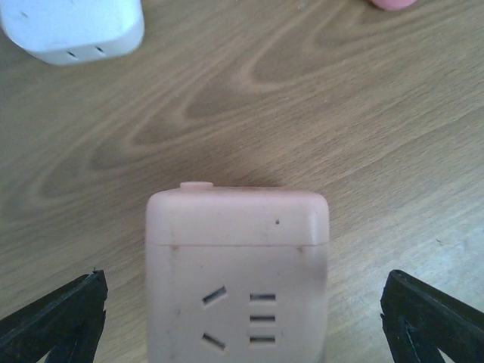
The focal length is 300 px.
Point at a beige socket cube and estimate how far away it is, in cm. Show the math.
Pixel: (237, 255)
Endpoints: (146, 272), (327, 272)
Apparent size = 327 - 146 = 181 px
True size ≈ 5.4 cm
Depth = focal length · true size / apparent size = 300 · 5.4 / 181 = 9.0 cm
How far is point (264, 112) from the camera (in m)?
0.142
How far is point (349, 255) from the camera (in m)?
0.145
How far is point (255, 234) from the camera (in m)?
0.086
